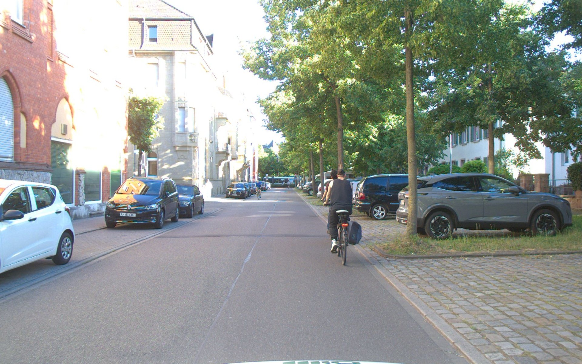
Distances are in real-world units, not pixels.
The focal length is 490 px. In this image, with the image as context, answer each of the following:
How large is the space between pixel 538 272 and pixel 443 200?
15.5ft

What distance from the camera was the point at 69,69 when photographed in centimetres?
1774

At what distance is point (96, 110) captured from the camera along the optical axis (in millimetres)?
20394

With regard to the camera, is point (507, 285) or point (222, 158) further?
point (222, 158)

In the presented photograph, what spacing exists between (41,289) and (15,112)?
29.0 ft

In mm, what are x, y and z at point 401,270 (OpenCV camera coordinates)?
(1782, 1473, 8268)

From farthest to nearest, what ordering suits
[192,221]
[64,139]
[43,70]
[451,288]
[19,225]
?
[192,221] → [64,139] → [43,70] → [19,225] → [451,288]

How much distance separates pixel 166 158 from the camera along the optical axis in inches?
1616

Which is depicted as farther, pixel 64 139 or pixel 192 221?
pixel 192 221

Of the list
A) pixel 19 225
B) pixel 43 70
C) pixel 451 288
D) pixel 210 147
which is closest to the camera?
pixel 451 288

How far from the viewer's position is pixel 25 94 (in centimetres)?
1422

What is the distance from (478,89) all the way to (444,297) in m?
15.1

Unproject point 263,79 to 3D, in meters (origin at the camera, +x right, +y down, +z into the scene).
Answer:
(-1.47, -4.33, 22.35)

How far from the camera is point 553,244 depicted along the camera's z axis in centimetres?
1003

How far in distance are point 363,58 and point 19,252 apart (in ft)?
24.7

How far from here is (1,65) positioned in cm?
1306

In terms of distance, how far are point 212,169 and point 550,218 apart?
134 ft

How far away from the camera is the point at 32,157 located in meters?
14.7

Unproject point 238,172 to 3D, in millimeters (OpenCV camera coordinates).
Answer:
(-8983, -1010, 77069)

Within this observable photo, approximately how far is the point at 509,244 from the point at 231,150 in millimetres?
54049

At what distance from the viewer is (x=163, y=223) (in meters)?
16.5

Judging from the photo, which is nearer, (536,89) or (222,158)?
(536,89)

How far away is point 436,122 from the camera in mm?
19768
